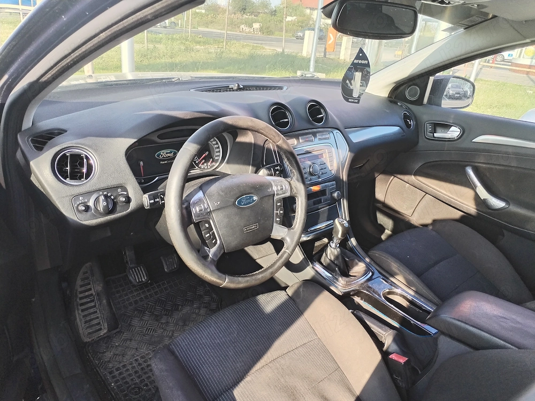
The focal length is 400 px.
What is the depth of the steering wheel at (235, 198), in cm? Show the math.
Endpoints: (235, 115), (235, 288)
Physical size ≈ 39.5 cm
Size in pixels = 288 − 115 = 173 px
Depth = focal length × physical size ÷ size in pixels = 400 × 39.5 ÷ 173 = 91.3 cm
